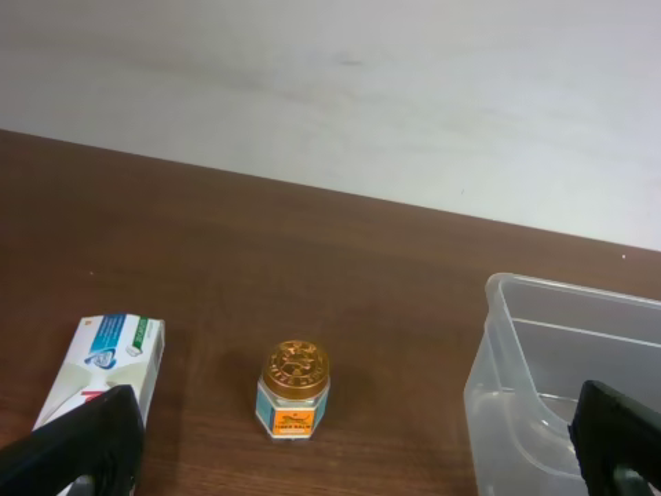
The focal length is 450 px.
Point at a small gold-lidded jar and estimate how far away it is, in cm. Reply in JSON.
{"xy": [295, 378], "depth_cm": 25.5}
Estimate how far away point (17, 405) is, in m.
0.262
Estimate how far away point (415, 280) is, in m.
0.463
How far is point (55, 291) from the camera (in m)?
0.352
